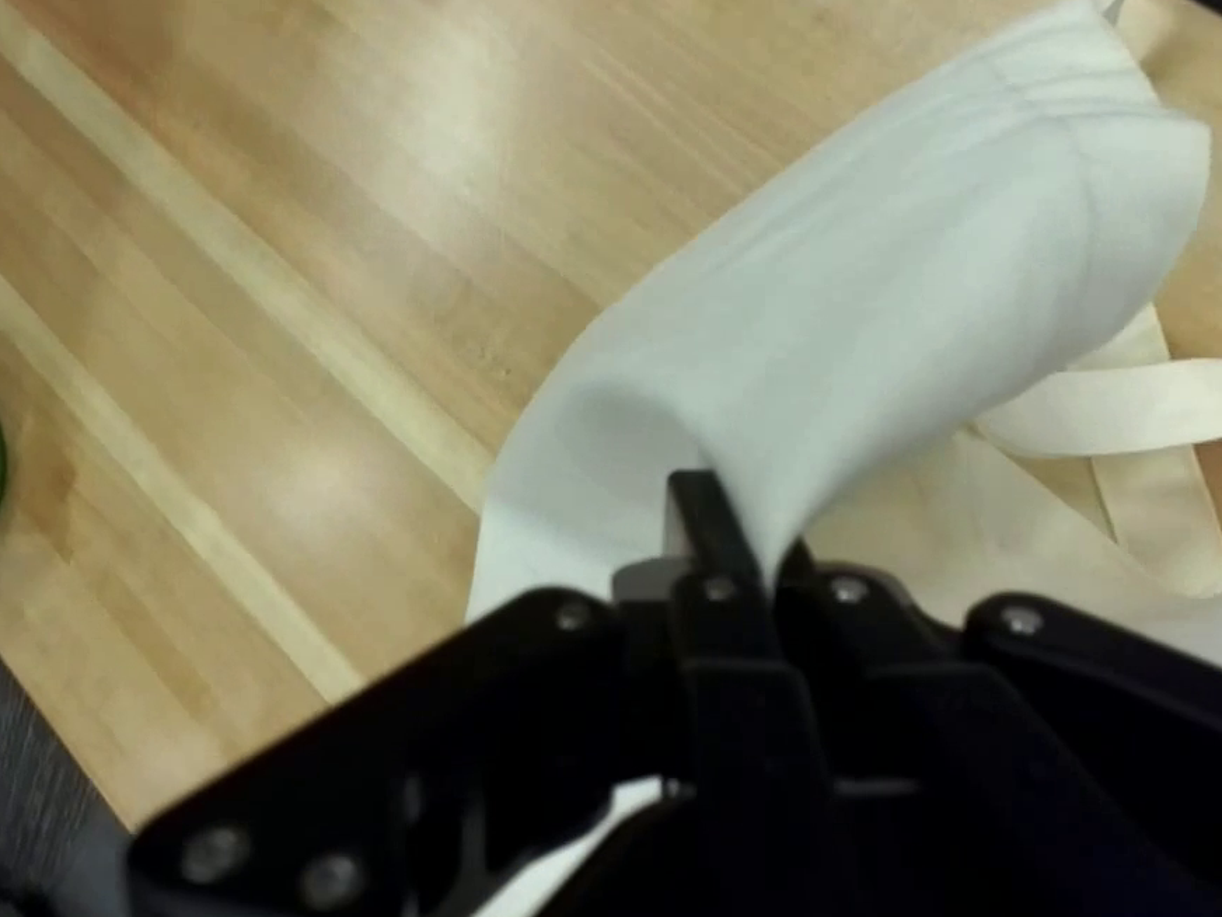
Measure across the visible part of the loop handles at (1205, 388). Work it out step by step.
True span ≈ 2.4 cm
Endpoints: (1203, 359), (1211, 440)
Span in the image = √((1211 - 1203)² + (440 - 359)²) = 81 px
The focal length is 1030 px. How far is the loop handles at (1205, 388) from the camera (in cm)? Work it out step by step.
Depth = focal length · true span / span in the image = 1030 · 2.4 / 81 = 30.5 cm
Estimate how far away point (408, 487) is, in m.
0.463
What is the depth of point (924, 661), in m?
0.107
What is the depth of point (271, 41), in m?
0.476
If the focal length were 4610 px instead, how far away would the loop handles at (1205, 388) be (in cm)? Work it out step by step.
Depth = focal length · true span / span in the image = 4610 · 2.4 / 81 = 136.6 cm
